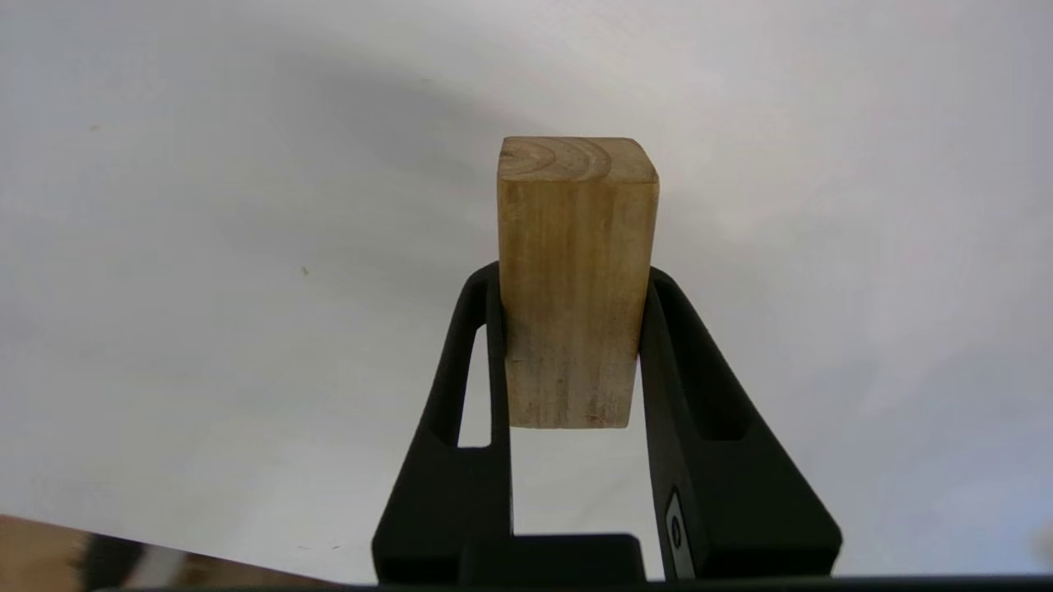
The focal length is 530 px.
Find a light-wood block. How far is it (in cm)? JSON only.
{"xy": [577, 246], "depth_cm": 9.8}
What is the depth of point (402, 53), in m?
0.170
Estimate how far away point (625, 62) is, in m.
0.178
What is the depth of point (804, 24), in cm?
17.8
